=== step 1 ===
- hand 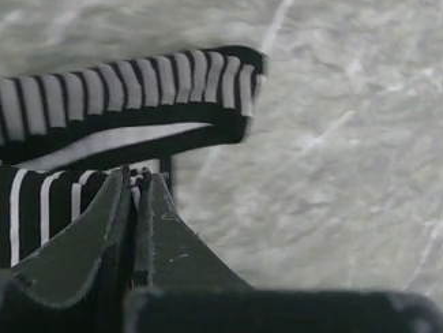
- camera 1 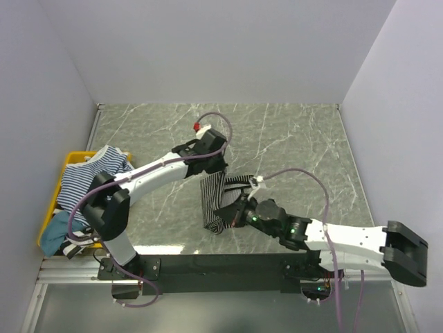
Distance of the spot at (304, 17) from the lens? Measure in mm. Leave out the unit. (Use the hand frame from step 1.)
308
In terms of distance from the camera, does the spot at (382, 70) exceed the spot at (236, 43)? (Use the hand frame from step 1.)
Yes.
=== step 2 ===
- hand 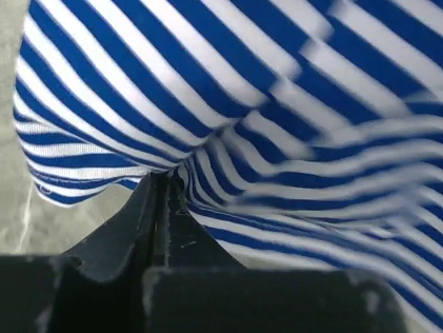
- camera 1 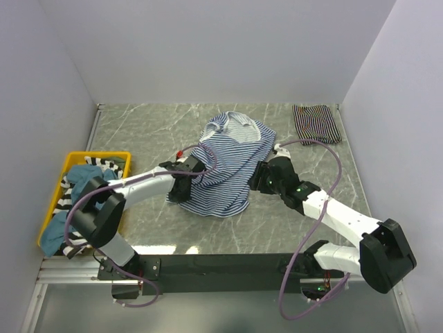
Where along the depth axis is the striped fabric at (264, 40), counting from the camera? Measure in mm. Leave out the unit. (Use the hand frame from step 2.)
121
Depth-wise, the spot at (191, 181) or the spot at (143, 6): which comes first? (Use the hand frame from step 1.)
spot at (143, 6)
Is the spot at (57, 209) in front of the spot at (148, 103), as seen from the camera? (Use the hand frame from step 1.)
Yes.
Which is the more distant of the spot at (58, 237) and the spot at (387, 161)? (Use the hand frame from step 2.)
spot at (58, 237)
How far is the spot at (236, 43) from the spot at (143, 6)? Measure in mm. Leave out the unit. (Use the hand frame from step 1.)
59
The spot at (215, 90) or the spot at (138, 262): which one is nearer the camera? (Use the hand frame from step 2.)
spot at (138, 262)
